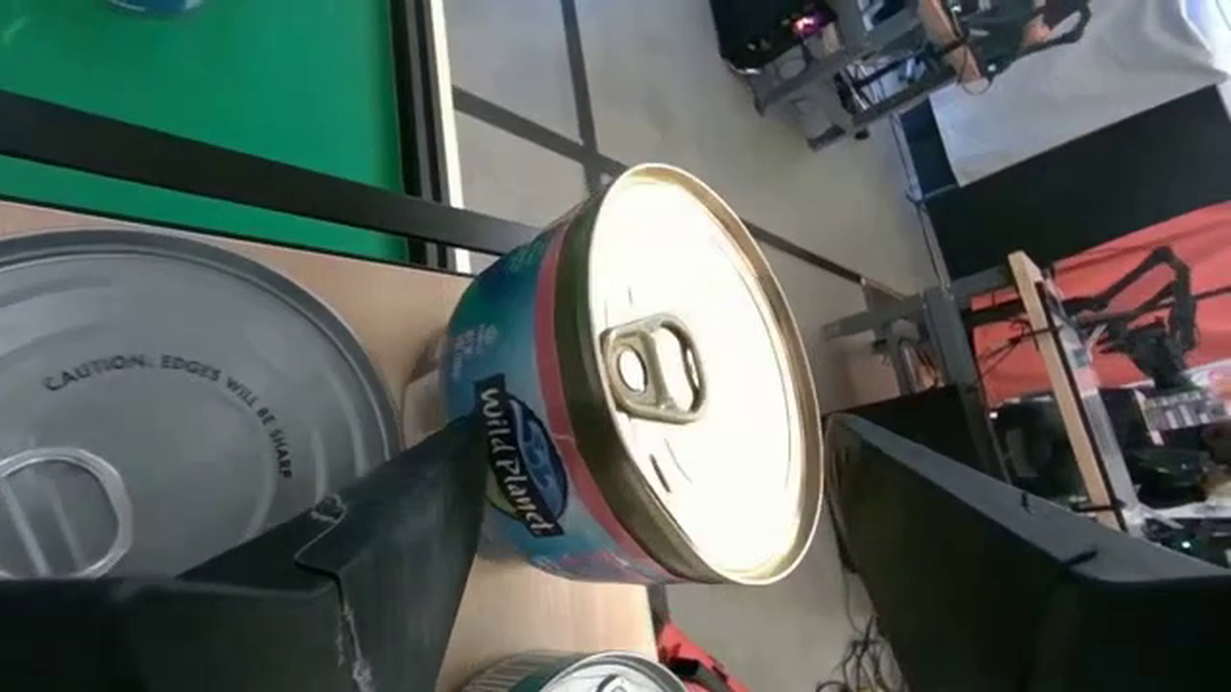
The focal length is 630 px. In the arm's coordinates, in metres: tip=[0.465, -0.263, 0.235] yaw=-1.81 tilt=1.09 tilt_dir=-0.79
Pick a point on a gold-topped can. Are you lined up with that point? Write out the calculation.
Gold-topped can: pixel (662, 385)
Going straight down, the gripper lands at: (652, 454)
Gap right in the image ≈ 0.004 m
Gap up in the image ≈ 0.014 m
Image right, in the arm's axes = (cos(yaw), sin(yaw)) = (cos(-1.81), sin(-1.81)) = (-0.237, -0.972)
Image up, in the arm's axes = (-sin(yaw), cos(yaw)) = (0.972, -0.237)
Move = gap right × image right + gap up × image up = 0.004 × (-0.237, -0.972) + 0.014 × (0.972, -0.237) = (0.013, -0.007) m
Target = tip + move = (0.465, -0.263) + (0.013, -0.007) = (0.478, -0.270) m
Distance to move = √(0.013² + (-0.007)²) = 0.015 m
Lined up (within 0.02 m)? 0.015 < 0.02, so yes
